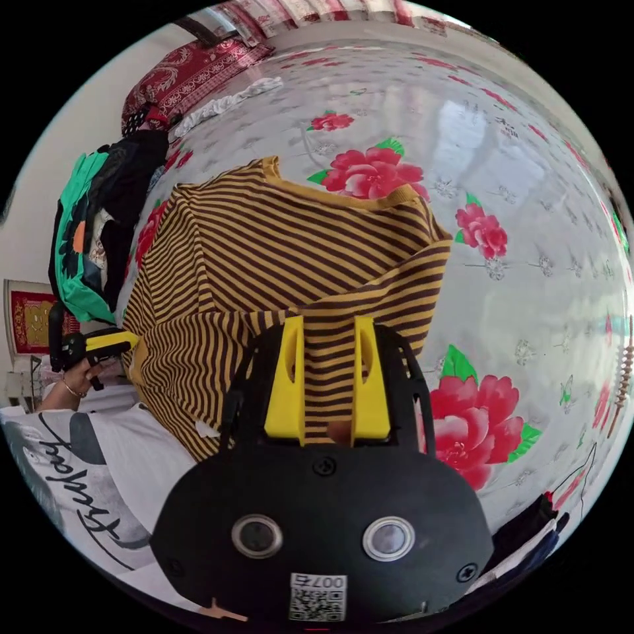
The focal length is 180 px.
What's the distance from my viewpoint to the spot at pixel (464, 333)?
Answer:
Roughly 16.1cm from the viewpoint.
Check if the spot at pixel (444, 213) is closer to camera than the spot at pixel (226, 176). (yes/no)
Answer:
yes
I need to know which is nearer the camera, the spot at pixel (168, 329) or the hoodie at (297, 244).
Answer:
The hoodie at (297, 244) is in front.
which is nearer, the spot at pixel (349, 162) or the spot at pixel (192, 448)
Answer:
I'd say the spot at pixel (349, 162).
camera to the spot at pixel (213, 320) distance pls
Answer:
The depth is 21.2cm.
